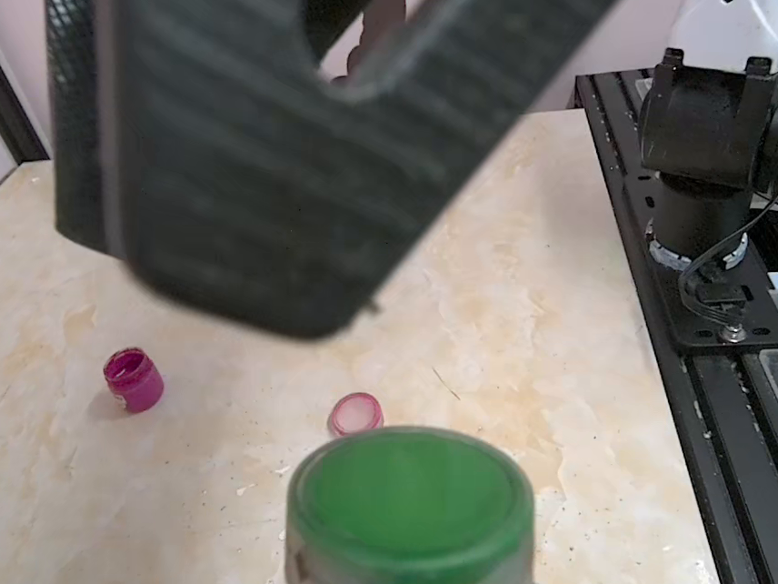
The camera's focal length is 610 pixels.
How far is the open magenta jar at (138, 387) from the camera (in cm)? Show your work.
Real size ≈ 4.6 cm
Edges: (116, 351), (150, 408)
Size in the image = √((150 - 116)² + (408 - 351)²) = 66 px
Distance from the camera = focal length · real size / size in the image = 610 · 4.6 / 66 = 42.5 cm
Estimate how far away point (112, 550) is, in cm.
36.6
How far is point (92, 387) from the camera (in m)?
0.471
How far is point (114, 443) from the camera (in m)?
0.427
